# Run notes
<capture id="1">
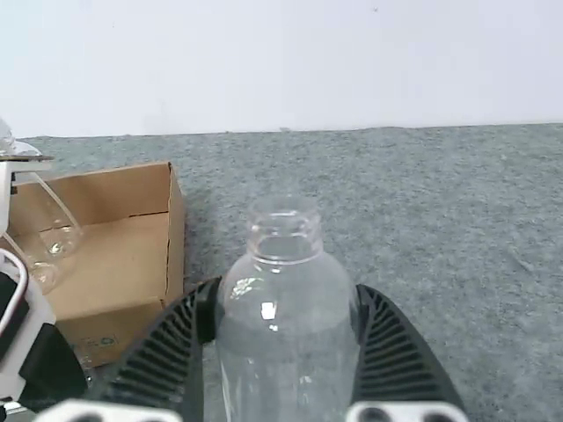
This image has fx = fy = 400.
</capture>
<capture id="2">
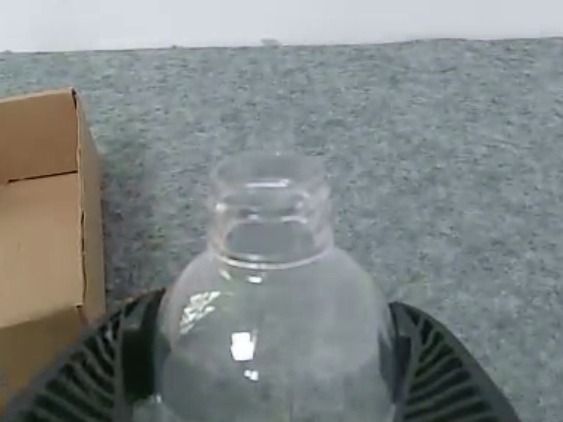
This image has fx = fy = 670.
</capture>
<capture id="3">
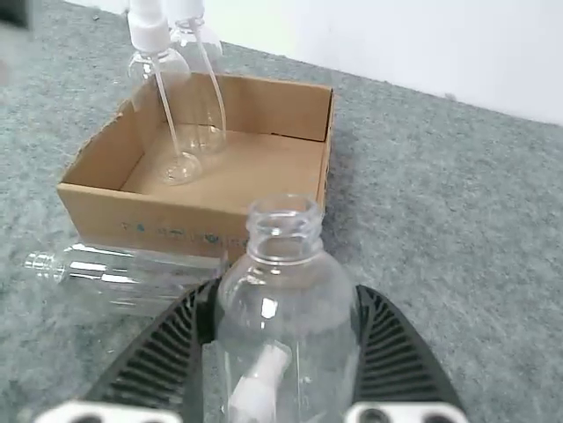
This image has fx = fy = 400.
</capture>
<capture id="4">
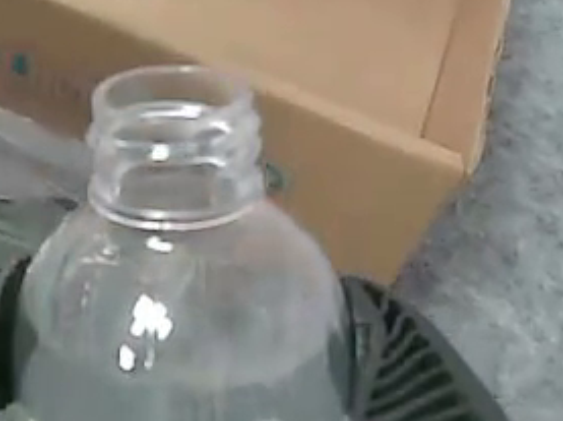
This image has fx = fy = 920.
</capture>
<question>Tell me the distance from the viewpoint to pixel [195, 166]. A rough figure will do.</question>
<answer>117 mm</answer>
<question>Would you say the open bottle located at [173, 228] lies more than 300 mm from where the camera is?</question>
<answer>no</answer>
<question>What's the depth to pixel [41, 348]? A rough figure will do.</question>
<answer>118 mm</answer>
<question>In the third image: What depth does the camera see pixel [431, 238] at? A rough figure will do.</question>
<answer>258 mm</answer>
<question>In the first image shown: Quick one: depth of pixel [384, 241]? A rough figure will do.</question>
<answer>286 mm</answer>
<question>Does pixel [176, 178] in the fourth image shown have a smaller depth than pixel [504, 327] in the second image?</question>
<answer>yes</answer>
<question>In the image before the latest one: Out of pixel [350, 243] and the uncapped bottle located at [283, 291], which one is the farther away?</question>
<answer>pixel [350, 243]</answer>
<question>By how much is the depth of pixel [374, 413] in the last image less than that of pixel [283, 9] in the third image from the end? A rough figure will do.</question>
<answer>273 mm</answer>
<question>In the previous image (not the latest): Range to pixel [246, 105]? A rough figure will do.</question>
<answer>303 mm</answer>
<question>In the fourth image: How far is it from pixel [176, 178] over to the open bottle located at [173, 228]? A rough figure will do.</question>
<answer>7 mm</answer>
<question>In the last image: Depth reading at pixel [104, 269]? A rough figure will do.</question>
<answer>118 mm</answer>
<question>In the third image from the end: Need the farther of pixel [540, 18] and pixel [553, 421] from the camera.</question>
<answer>pixel [540, 18]</answer>
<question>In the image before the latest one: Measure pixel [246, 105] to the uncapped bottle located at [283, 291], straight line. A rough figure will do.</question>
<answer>219 mm</answer>
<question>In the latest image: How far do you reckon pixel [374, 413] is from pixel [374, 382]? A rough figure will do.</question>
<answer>6 mm</answer>
